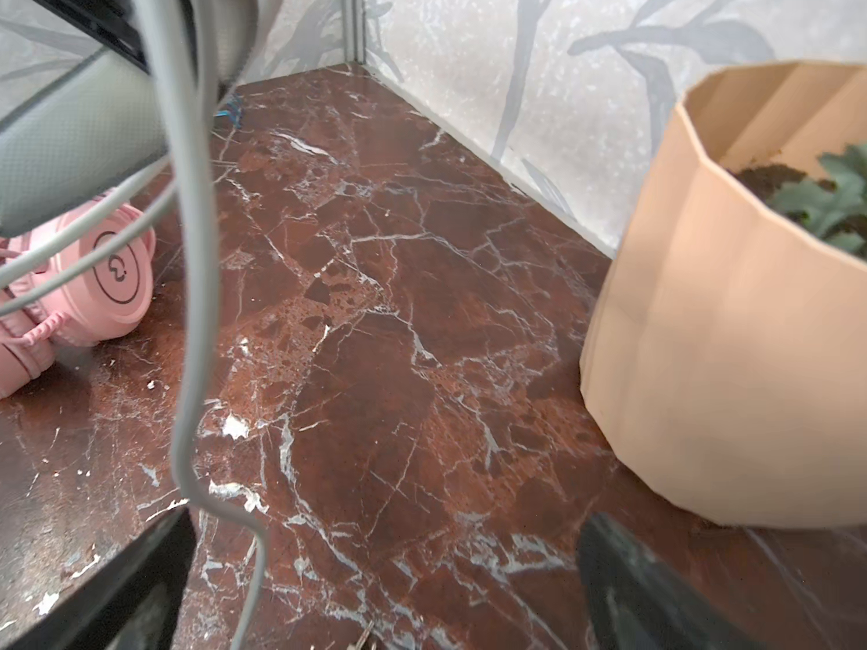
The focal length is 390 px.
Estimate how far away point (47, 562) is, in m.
0.23
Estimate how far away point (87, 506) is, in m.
0.25
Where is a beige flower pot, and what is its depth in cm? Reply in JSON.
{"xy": [767, 361], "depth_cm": 14.6}
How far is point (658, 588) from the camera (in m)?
0.07
